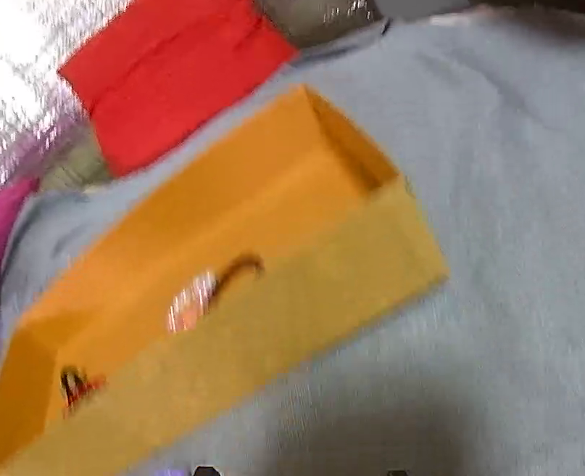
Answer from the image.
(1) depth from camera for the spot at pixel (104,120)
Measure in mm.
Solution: 814 mm.
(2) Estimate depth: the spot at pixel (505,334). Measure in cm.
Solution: 17.6 cm.
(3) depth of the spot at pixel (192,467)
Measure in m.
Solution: 0.215 m.
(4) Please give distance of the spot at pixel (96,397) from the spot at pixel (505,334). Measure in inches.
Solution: 7.9 in.
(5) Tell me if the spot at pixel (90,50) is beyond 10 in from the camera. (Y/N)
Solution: Y.
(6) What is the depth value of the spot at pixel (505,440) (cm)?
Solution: 14.3 cm.
